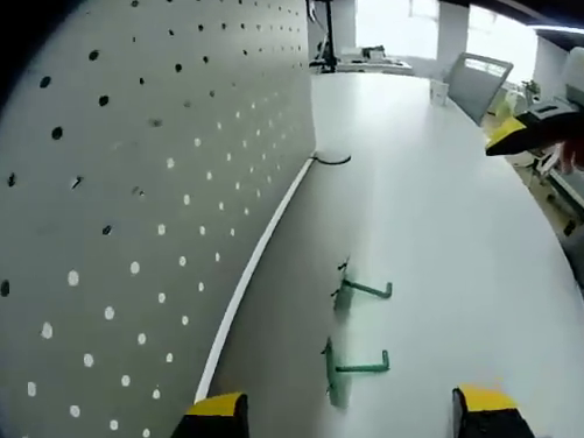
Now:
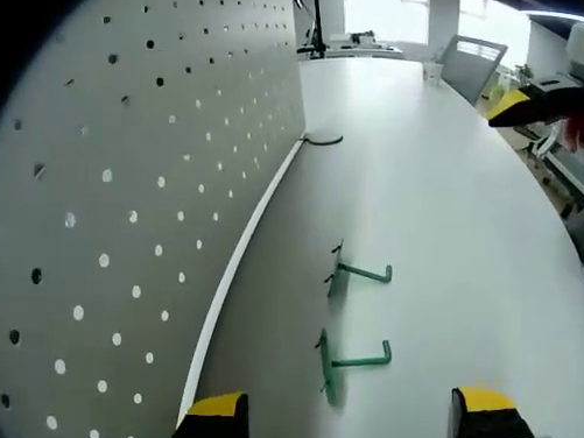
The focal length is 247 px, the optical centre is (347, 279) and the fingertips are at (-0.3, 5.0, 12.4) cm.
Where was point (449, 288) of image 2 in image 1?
[446, 303]
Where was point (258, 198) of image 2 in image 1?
[270, 216]
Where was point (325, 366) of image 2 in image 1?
[329, 370]
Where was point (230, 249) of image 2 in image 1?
[243, 264]
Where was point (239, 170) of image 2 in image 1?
[254, 189]
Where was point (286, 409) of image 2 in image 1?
[292, 410]
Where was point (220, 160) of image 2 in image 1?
[238, 179]
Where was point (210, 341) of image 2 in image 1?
[223, 347]
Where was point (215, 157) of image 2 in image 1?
[233, 176]
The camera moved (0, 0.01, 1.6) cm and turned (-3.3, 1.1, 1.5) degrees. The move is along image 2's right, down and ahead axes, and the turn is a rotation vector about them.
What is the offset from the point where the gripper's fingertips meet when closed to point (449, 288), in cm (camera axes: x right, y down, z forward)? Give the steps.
In image 1: (446, 303)
Lens distortion: small
Without the rotation = (446, 303) rotated by (3.3, -1.1, -1.5) degrees = (441, 286)
Disparity in x = 441 - 449 = -8 px, too small to triangulate
Depth by eye ≈ 17.4 cm
Right of the camera ≈ 7.6 cm
Down from the camera ≈ 0.7 cm
From the fingertips = (right, down, depth) - fingertips = (7.6, 0.7, 17.4) - (-0.3, 5.0, 12.4) = (7.9, -4.3, 5.0) cm
Between the fingers? no
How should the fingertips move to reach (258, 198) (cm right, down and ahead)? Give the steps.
In image 1: (270, 216)
Lens distortion: small
Without the rotation = (270, 216) rotated by (3.3, -1.1, -1.5) degrees = (262, 202)
Disparity in x = 262 - 258 = 4 px, too small to triangulate
Depth by eye ≈ 21.4 cm
Right of the camera ≈ -8.5 cm
Down from the camera ≈ -7.7 cm
From the fingertips = (right, down, depth) - fingertips = (-8.5, -7.7, 21.4) - (-0.3, 5.0, 12.4) = (-8.2, -12.7, 9.0) cm
Between the fingers? no
